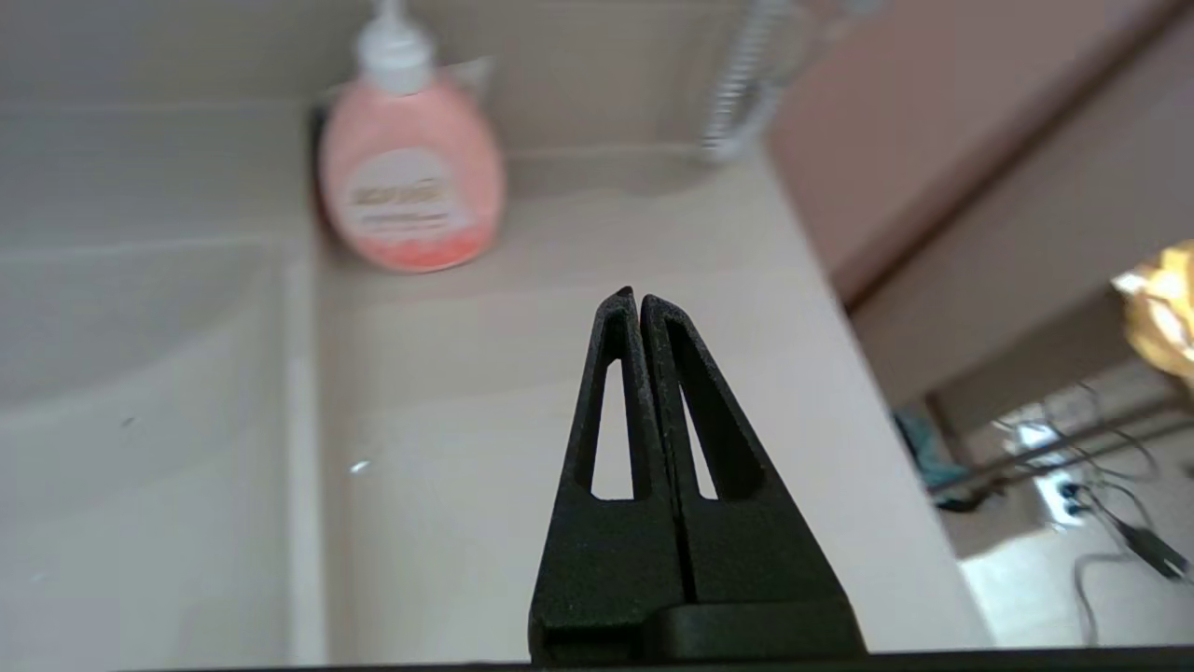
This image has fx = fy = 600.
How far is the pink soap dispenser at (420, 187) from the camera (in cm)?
36.2
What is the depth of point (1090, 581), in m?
1.323
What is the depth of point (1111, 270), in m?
0.603
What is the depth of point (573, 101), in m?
0.436
